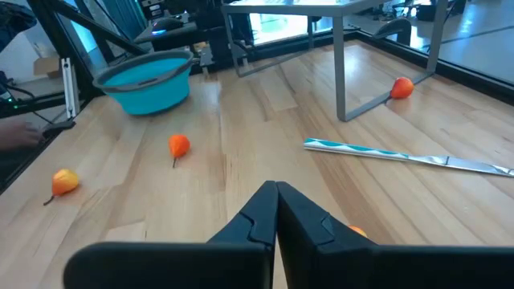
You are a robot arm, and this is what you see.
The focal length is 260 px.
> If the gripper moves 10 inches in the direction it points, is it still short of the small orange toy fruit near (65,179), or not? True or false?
false
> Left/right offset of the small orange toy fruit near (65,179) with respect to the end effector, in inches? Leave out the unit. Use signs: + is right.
-10.4
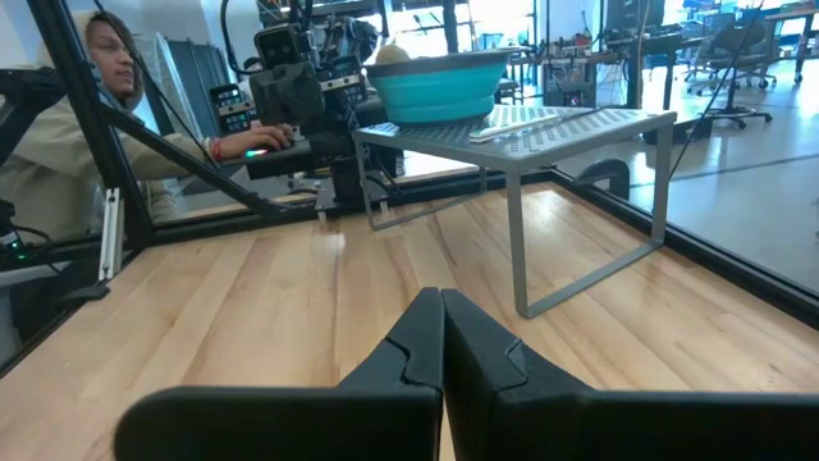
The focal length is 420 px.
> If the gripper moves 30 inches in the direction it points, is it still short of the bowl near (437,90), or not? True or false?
false
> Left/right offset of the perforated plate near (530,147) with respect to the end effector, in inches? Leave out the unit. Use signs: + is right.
3.8
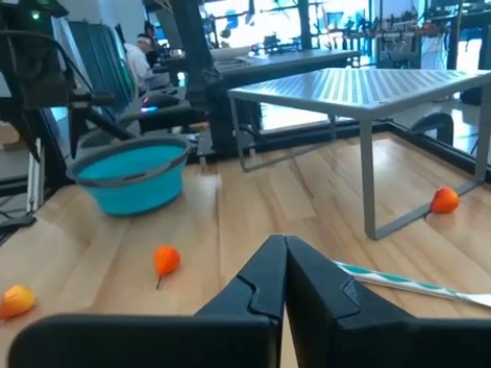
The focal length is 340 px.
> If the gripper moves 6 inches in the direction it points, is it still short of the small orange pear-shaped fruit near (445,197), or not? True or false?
true
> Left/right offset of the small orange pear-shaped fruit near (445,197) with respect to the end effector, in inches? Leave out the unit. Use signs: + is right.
8.8
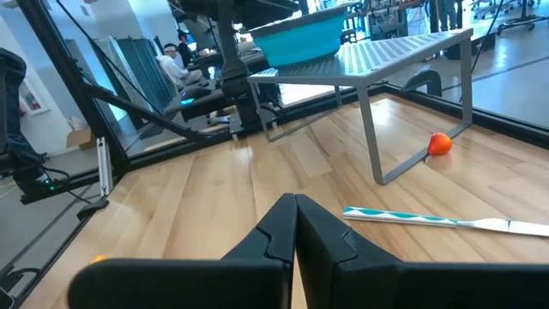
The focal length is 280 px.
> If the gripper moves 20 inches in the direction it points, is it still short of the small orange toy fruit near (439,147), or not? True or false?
false
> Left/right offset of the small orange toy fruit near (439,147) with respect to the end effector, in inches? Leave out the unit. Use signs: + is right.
9.2
